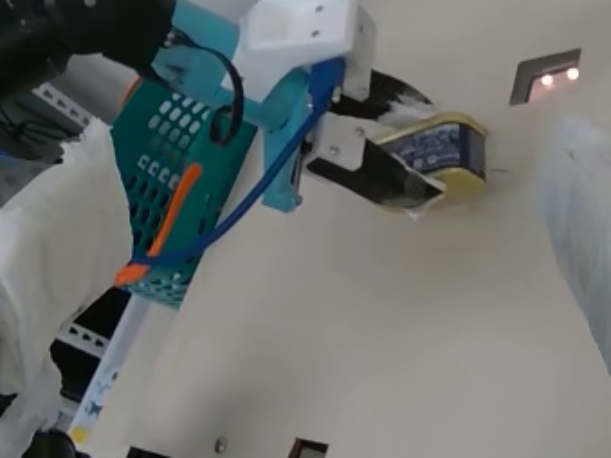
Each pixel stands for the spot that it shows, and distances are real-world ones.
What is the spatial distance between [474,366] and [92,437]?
471 mm

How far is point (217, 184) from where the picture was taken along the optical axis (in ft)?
2.756

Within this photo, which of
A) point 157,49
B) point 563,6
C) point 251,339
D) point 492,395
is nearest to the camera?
point 157,49

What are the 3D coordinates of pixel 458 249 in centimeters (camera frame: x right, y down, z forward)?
(12.5, 1.7, 57.1)

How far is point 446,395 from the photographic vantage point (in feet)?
1.689

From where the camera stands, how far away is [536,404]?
0.465 meters

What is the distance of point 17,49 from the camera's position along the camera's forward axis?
44.7 centimetres

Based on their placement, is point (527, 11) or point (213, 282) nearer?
point (527, 11)

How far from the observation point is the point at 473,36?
0.691m

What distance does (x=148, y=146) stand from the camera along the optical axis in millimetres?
1051

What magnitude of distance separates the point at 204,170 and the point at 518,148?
0.380m

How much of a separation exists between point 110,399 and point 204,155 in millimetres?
288

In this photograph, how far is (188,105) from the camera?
1.101 m

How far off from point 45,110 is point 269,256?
2.716ft

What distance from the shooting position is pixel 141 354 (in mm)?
826

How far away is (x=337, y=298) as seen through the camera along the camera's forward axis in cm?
64.0

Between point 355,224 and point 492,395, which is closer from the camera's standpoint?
point 492,395

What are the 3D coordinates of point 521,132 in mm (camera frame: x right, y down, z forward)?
(185, -82, 587)

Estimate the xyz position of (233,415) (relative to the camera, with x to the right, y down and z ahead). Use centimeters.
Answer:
(-6.3, 16.6, 65.8)

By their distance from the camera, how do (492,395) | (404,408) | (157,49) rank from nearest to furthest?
1. (157,49)
2. (492,395)
3. (404,408)

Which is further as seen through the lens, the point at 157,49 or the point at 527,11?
the point at 527,11

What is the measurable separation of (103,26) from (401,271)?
311 mm

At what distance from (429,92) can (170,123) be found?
1.663 ft
